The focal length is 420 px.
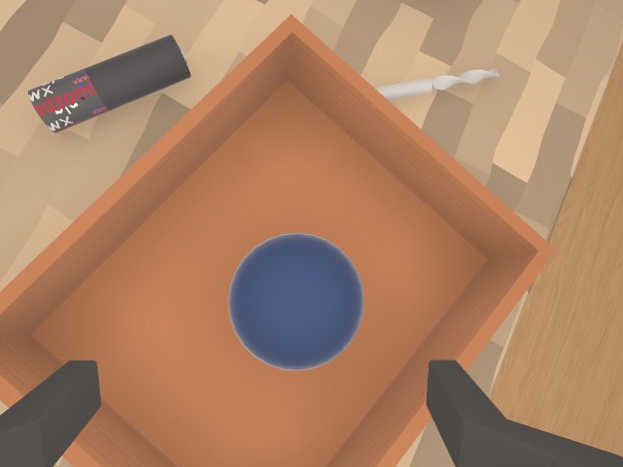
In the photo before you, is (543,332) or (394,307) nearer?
(394,307)

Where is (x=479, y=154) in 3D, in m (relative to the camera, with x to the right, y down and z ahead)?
(0.093, -0.043, 0.233)

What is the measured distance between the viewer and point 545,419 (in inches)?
38.13

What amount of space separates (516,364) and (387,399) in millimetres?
926

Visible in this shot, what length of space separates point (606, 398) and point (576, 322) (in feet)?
0.611

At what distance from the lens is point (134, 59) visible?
0.197 metres

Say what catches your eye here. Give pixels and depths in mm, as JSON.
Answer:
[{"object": "ball", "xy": [296, 302], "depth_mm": 151}, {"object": "tray", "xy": [188, 247], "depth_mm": 205}, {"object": "battery", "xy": [110, 84], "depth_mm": 196}]

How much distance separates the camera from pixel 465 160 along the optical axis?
23.2 centimetres

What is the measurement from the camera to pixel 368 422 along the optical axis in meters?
0.195

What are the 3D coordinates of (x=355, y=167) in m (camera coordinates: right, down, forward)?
(0.023, -0.034, 0.221)

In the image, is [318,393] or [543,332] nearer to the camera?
[318,393]

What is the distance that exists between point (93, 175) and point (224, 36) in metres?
0.100

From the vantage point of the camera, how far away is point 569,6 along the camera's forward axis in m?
0.254

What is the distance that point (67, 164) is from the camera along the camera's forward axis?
0.207 metres

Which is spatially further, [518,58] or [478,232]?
[518,58]

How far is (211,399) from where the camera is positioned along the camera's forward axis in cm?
19.7

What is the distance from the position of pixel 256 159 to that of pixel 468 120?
0.120m

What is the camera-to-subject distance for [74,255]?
0.551ft
